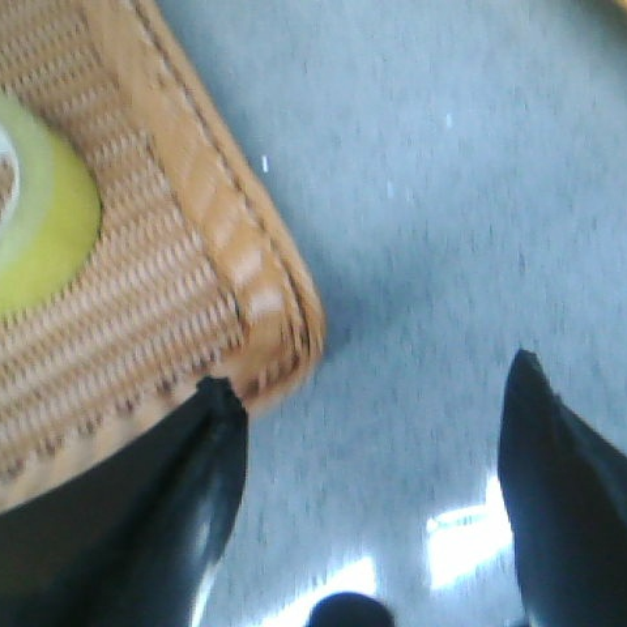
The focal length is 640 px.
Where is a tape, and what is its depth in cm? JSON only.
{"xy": [34, 247], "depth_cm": 28.7}
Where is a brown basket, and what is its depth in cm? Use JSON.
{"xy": [193, 288], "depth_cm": 33.2}
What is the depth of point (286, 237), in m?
0.28
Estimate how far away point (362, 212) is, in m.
0.35
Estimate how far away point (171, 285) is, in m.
0.33
